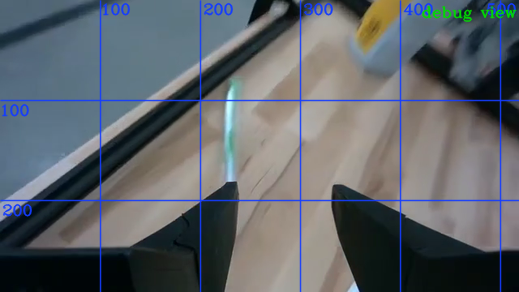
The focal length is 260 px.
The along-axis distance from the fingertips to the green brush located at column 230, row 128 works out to 19.2 cm.
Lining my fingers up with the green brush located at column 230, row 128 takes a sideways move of 4.6 cm to the left.
